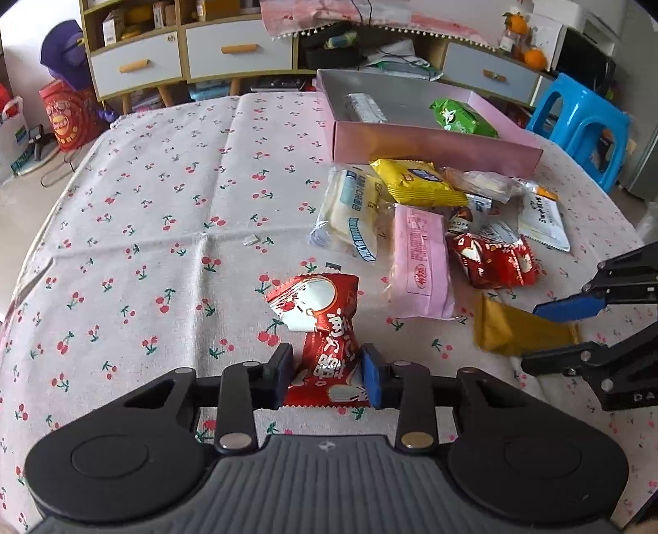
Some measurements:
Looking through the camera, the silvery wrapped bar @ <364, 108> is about 31 centimetres away.
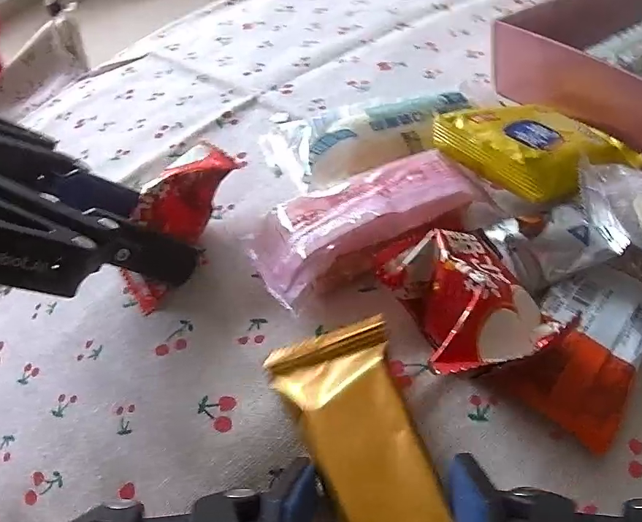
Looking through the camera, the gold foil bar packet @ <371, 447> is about 14 centimetres away.
